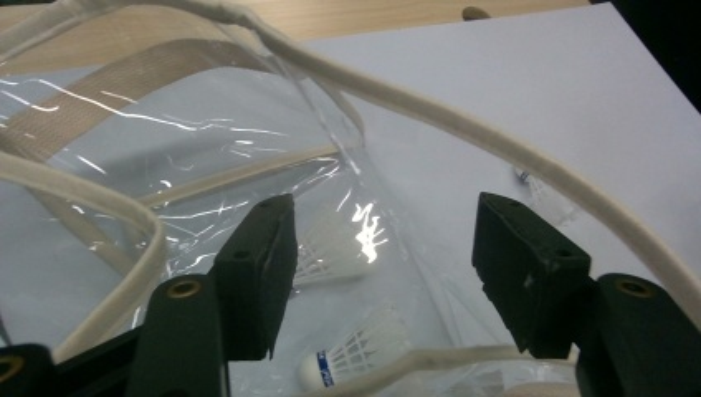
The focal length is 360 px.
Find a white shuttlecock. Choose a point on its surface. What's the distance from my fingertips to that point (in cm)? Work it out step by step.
Where the fingertips would meet: pixel (381, 222), depth ~ 11.4 cm
White shuttlecock: pixel (331, 260), depth ~ 29.5 cm
Ahead = object depth - fingertip depth = 29.5 - 11.4 = 18.1 cm
Right of the fingertips ~ -2.6 cm
Down from the fingertips ~ 4.3 cm
Distance = sqrt(ahead**2 + right**2 + down**2) = sqrt(18.1**2 + (-2.6)**2 + 4.3**2) = 18.8 cm
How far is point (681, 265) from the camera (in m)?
0.106
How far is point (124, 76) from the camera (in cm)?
21.7
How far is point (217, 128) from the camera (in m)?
0.311
